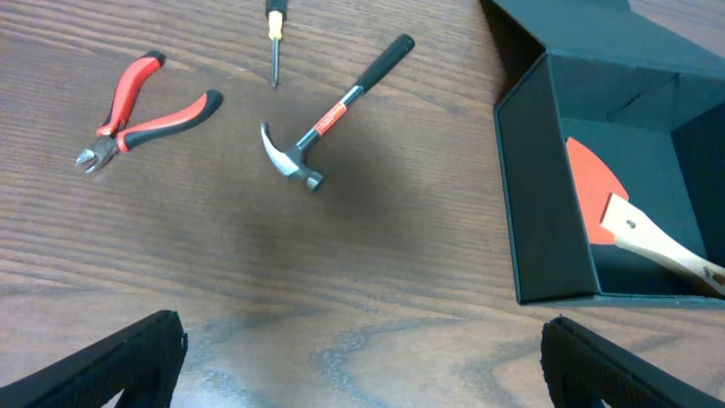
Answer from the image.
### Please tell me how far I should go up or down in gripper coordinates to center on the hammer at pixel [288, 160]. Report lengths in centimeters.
You'd move 2.1 centimeters down.

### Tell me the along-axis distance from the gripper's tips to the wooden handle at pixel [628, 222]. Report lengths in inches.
About 8.1 inches, forward only.

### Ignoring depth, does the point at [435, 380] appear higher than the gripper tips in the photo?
No.

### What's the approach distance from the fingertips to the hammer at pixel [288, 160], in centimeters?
19.6 centimeters forward.

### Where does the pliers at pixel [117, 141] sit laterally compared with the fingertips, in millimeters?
I'd say 179 millimeters left.

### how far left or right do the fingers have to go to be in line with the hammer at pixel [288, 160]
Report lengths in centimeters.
5.8 centimeters left, approximately.

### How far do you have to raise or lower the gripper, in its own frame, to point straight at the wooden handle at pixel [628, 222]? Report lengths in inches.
Go 3.2 inches down.

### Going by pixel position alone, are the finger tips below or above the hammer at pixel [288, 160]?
In the picture, the finger tips are below the hammer at pixel [288, 160].

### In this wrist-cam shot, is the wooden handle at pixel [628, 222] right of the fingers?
Yes

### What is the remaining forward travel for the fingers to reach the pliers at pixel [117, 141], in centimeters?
I'd say 18.5 centimeters.

